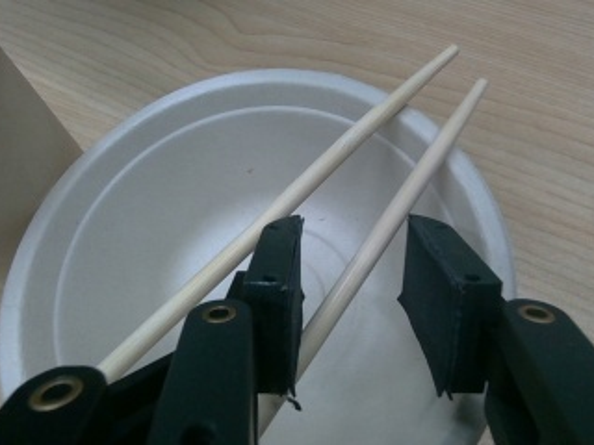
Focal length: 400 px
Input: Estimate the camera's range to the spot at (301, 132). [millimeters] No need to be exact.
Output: about 142 millimeters
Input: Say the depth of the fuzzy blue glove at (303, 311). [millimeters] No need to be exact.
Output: This image doesn't seem to have a fuzzy blue glove in it.
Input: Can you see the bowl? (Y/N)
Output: Y
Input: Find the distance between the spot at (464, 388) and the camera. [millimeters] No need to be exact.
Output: about 73 millimeters
